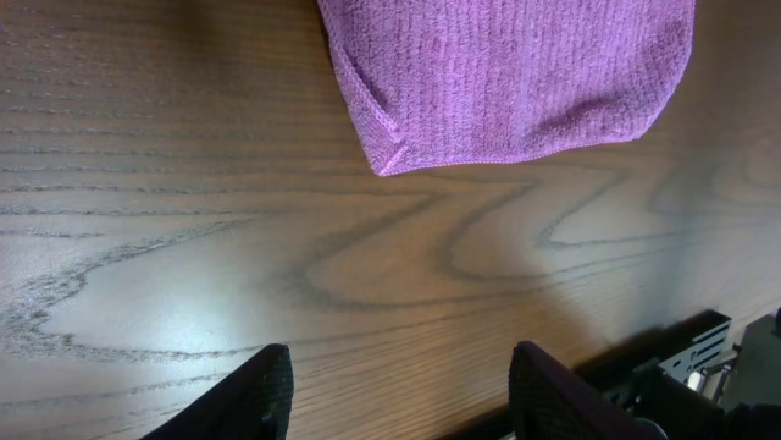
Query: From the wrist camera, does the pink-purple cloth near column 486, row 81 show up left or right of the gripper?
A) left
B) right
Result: B
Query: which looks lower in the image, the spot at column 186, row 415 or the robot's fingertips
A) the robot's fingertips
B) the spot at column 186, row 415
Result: B
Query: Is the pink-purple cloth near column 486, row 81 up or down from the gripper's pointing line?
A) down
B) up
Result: B
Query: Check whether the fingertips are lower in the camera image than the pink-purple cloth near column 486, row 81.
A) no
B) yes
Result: B
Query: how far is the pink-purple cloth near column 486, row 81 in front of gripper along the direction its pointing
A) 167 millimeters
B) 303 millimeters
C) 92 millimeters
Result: A
